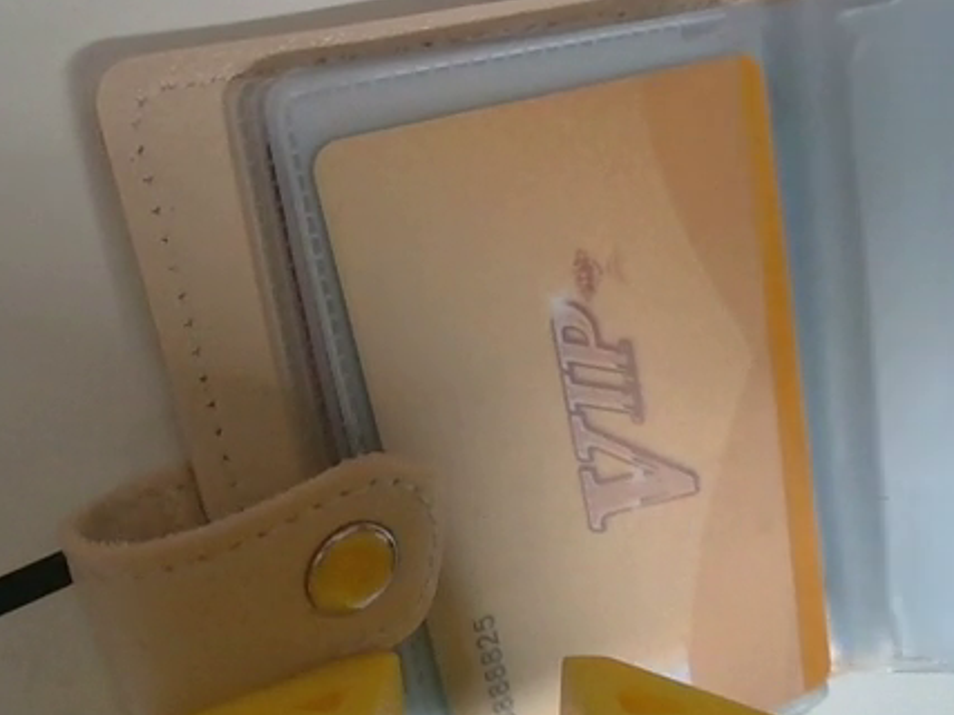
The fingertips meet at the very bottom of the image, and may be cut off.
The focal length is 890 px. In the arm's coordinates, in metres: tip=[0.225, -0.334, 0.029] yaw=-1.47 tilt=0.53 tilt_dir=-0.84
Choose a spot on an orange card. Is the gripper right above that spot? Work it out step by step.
Orange card: pixel (541, 436)
Going straight down, the gripper lands at: (439, 649)
Offset right in the picture ~ 0.013 m
Offset up in the picture ~ 0.025 m
Picture right, in the arm's axes = (cos(yaw), sin(yaw)) = (cos(-1.47), sin(-1.47)) = (0.101, -0.995)
Picture up, in the arm's axes = (-sin(yaw), cos(yaw)) = (0.995, 0.101)
Move = offset right * picture right + offset up * picture up = 0.013 * (0.101, -0.995) + 0.025 * (0.995, 0.101) = (0.026, -0.010) m
Target = tip + move = (0.225, -0.334) + (0.026, -0.010) = (0.251, -0.344) m
Length of the move = sqrt(0.026**2 + (-0.010)**2) = 0.028 m
Lined up (within 0.02 m)? 0.028 >= 0.02, so no
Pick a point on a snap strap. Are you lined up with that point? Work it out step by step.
Snap strap: pixel (262, 579)
Going straight down, the gripper lands at: (439, 649)
Offset right in the picture ~ -0.022 m
Offset up in the picture ~ 0.017 m
Picture right, in the arm's axes = (cos(yaw), sin(yaw)) = (cos(-1.47), sin(-1.47)) = (0.101, -0.995)
Picture up, in the arm's axes = (-sin(yaw), cos(yaw)) = (0.995, 0.101)
Move = offset right * picture right + offset up * picture up = -0.022 * (0.101, -0.995) + 0.017 * (0.995, 0.101) = (0.015, 0.024) m
Target = tip + move = (0.225, -0.334) + (0.015, 0.024) = (0.240, -0.310) m
Length of the move = sqrt(0.015**2 + 0.024**2) = 0.028 m
Lined up (within 0.02 m)? 0.028 >= 0.02, so no
